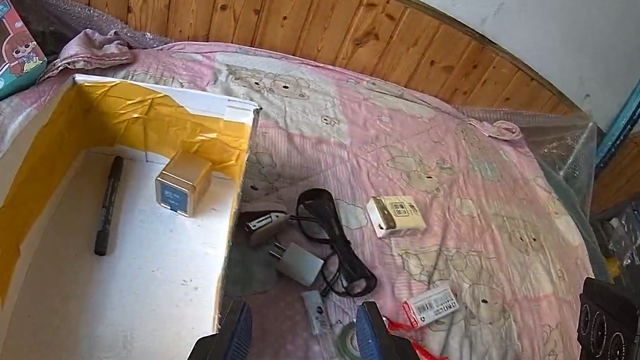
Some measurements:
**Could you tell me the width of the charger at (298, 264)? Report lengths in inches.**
roughly 1.3 inches

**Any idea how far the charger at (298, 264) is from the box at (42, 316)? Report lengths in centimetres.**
roughly 27.9 centimetres

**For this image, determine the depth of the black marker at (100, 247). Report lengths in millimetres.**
roughly 286 millimetres

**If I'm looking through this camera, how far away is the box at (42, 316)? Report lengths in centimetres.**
roughly 23.1 centimetres

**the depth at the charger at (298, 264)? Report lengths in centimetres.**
roughly 34.0 centimetres

